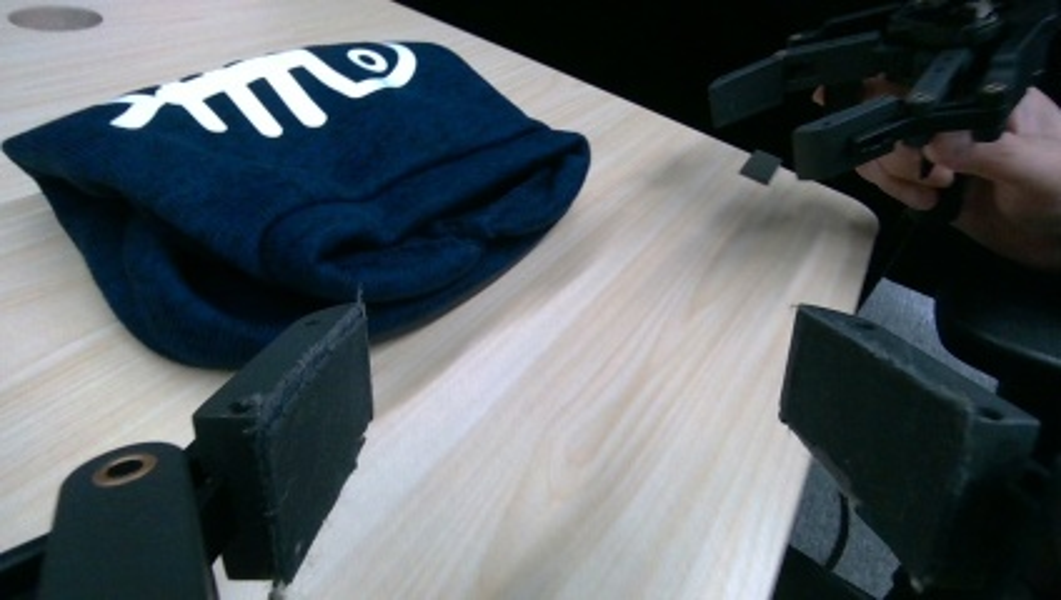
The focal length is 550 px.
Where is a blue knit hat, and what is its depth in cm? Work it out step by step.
Location: (326, 176)
Edges: (89, 264), (550, 129)
Size in pixels = sqrt((550 - 89)^2 + (264 - 129)^2) = 480 px
True size ≈ 19.8 cm
Depth = focal length * true size / size in pixels = 550 * 19.8 / 480 = 22.7 cm
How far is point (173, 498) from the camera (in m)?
0.054
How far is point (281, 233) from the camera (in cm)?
17.4
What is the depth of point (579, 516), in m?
0.172
